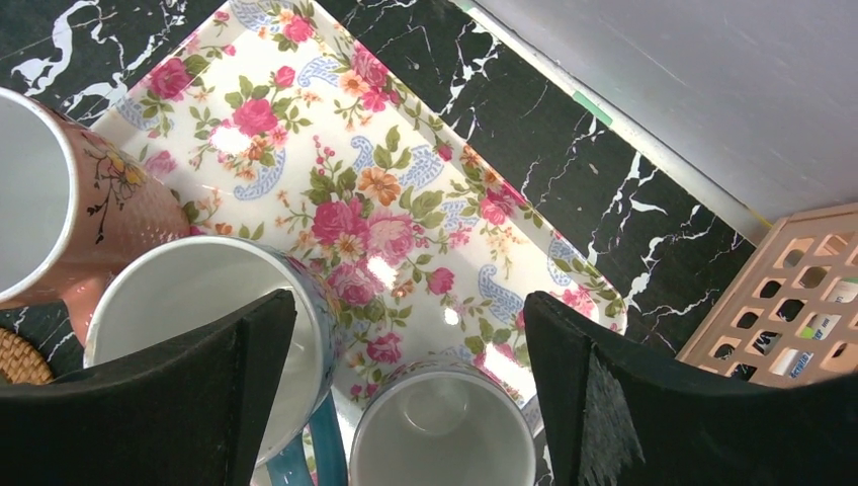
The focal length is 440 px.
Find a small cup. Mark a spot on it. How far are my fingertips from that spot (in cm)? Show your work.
Where the fingertips would meet: at (406, 299), depth ≈ 14.9 cm
Small cup: at (442, 434), depth ≈ 23.7 cm
Forward = object depth − fingertip depth = 23.7 − 14.9 = 8.8 cm
Right of the fingertips ≈ 1.5 cm
Down from the fingertips ≈ 8.4 cm
Distance = √(forward² + right² + down²) = √(8.8² + 1.5² + 8.4²) = 12.3 cm
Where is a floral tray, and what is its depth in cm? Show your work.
Position in the image: (311, 162)
Edges: (180, 49), (533, 423)
Size in pixels = √((533 − 180)² + (423 − 49)²) = 514 px
True size ≈ 29.5 cm
Distance = focal length × true size / size in pixels = 440 × 29.5 / 514 = 25.3 cm
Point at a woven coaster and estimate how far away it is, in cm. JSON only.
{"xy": [25, 369], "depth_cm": 24.4}
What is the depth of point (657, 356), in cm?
8.9
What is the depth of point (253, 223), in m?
0.25
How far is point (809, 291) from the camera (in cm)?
20.7
